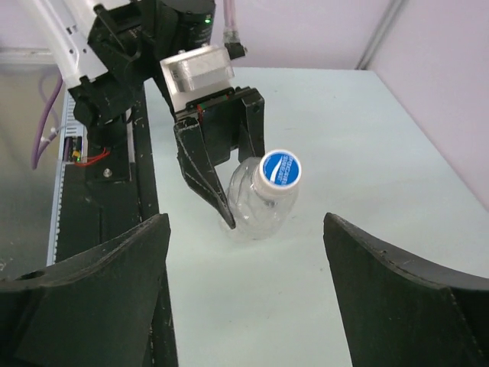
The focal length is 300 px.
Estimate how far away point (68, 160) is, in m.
0.526
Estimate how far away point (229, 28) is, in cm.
23.8
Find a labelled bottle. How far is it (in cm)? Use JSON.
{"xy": [263, 185], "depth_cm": 19.6}
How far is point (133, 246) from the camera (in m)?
0.102
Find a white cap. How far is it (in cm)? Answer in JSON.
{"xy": [277, 173], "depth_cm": 19.2}
